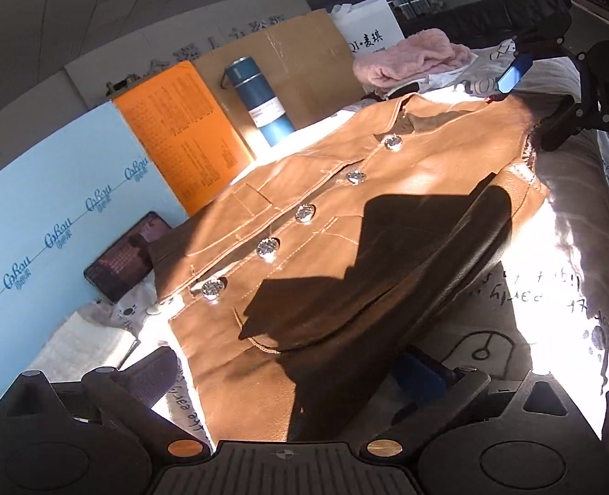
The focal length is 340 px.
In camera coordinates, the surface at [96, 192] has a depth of 43.6cm.
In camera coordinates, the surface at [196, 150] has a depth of 61.2cm.
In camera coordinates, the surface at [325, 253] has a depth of 24.1cm.
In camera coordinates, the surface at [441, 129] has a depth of 31.6cm.
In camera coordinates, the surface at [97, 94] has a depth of 317.9cm.
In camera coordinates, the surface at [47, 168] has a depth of 37.4cm.
